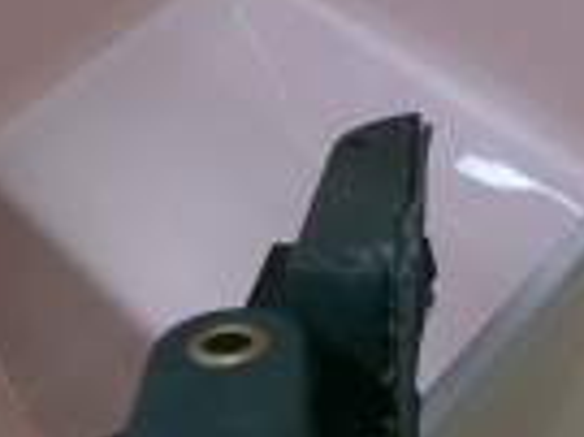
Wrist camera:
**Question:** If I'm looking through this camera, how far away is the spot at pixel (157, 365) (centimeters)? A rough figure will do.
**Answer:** 7

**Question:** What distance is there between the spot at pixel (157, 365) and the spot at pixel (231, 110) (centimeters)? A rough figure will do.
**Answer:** 22

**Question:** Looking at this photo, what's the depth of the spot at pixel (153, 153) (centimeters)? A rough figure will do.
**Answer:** 28

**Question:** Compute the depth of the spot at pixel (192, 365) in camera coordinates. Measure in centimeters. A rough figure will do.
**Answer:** 7

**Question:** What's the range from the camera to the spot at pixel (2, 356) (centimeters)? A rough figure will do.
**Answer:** 26

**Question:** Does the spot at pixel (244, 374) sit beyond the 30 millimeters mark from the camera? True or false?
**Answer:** True

